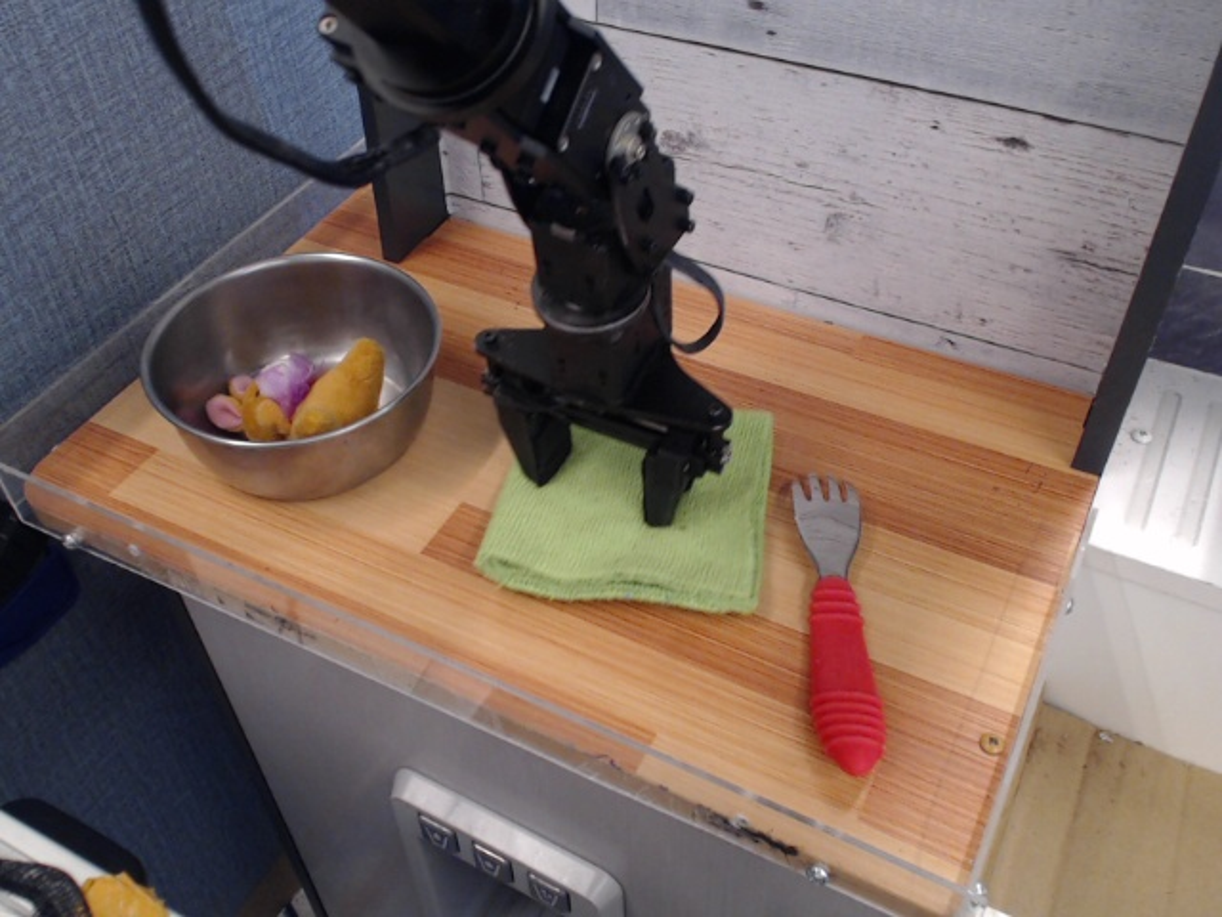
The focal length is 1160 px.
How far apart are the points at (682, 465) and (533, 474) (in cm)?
7.8
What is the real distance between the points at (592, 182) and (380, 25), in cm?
9.2
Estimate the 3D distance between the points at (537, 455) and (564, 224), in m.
0.13
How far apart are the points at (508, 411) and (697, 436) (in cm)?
7.4
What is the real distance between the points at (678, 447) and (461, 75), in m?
0.19
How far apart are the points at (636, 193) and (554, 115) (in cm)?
4.7
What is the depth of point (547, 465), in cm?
47.7
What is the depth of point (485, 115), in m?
0.28
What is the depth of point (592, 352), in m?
0.40
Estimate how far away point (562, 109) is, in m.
0.30
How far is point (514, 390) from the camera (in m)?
0.44
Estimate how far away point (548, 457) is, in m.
0.48
